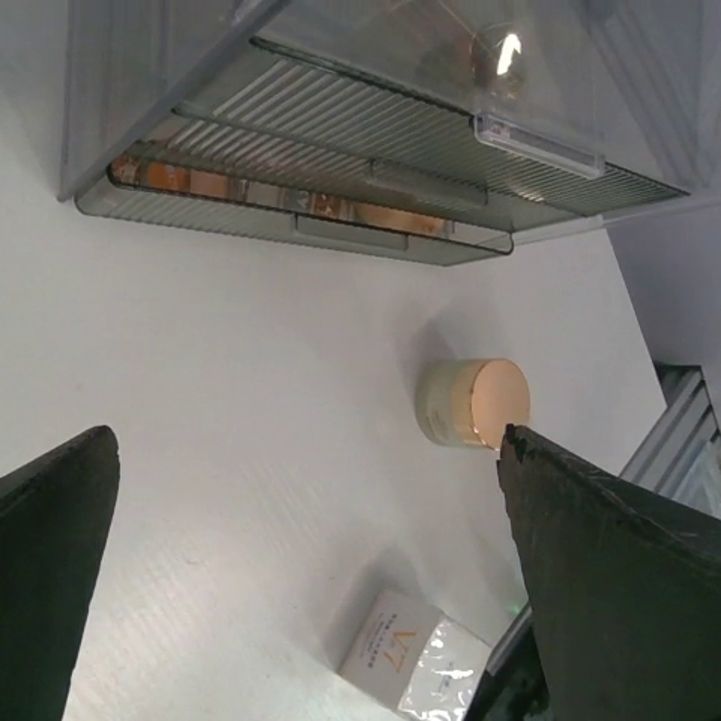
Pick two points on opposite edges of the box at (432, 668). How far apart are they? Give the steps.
Real size ≈ 7.2 cm
Opposite edges: (359, 631), (474, 690)
Size in the image = √((474 − 359)² + (690 − 631)²) = 129 px
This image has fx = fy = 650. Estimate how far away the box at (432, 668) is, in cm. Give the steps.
Distance = focal length × real size ÷ size in the image = 650 × 7.2 ÷ 129 = 36.3 cm
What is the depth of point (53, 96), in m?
0.284
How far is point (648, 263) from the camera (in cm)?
60.7
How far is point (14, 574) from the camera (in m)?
0.097
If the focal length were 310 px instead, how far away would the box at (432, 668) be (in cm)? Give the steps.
Distance = focal length × real size ÷ size in the image = 310 × 7.2 ÷ 129 = 17.3 cm
